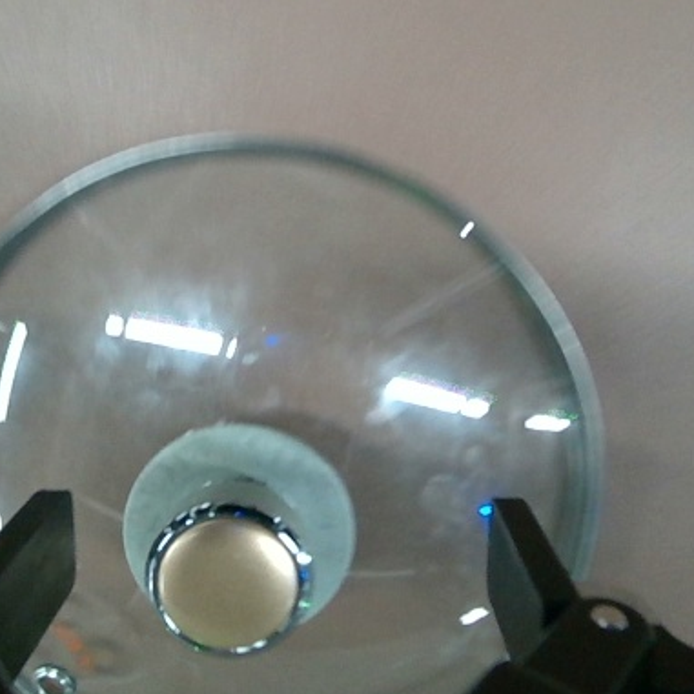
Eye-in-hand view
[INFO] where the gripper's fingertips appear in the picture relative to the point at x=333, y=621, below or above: above
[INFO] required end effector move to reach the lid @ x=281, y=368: left 0.2in, up 0.8in, forward 3.2in
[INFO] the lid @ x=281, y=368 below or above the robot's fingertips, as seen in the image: above
